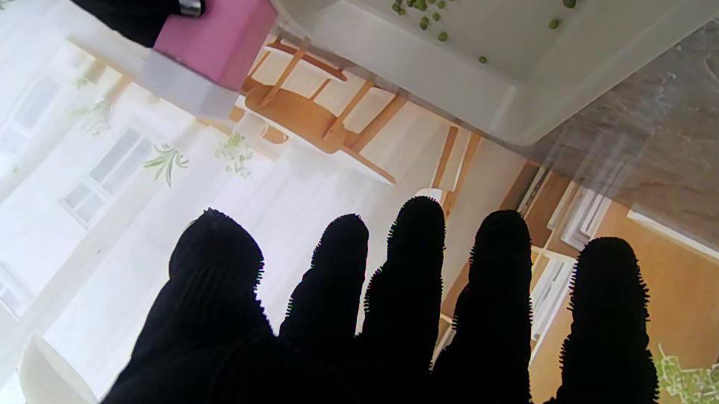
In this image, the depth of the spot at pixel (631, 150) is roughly 0.315 metres.
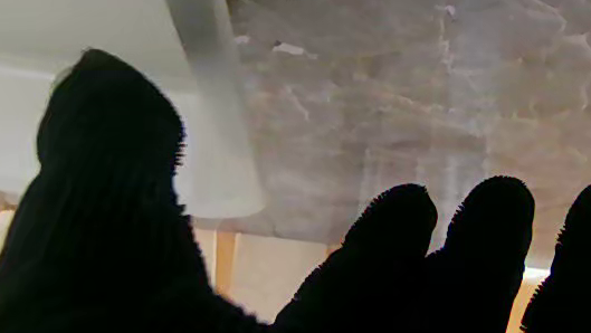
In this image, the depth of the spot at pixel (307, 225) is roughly 0.401 metres.
